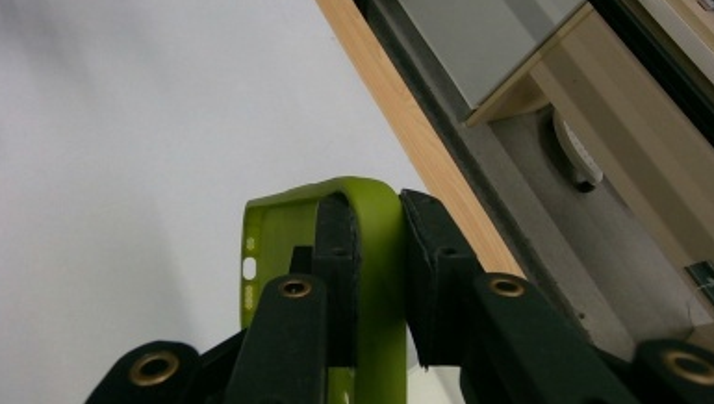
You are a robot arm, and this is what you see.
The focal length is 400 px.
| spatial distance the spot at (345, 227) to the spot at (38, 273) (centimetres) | 29.9 |
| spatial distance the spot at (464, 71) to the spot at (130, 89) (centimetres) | 141.9 |
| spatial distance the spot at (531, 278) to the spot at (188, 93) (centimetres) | 133.0 |
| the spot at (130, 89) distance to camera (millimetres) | 380 |
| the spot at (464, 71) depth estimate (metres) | 1.582 |
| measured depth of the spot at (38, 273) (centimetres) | 27.9 |
